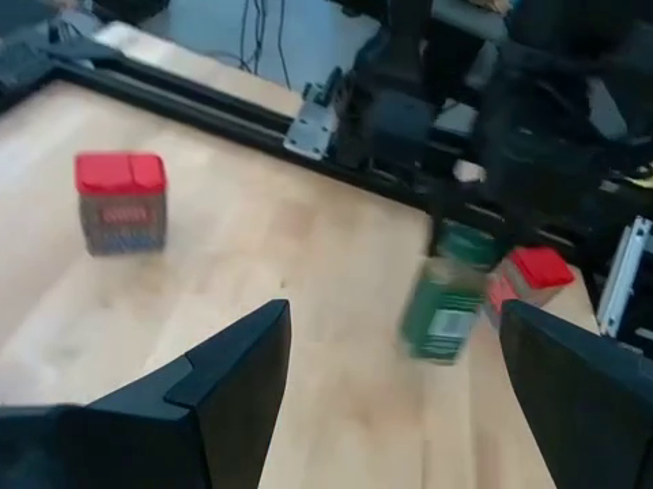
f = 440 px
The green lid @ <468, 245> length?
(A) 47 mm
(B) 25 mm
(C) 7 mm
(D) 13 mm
(A) 47 mm

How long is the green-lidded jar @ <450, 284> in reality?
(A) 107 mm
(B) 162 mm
(A) 107 mm

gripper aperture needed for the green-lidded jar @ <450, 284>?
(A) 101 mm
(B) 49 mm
(B) 49 mm

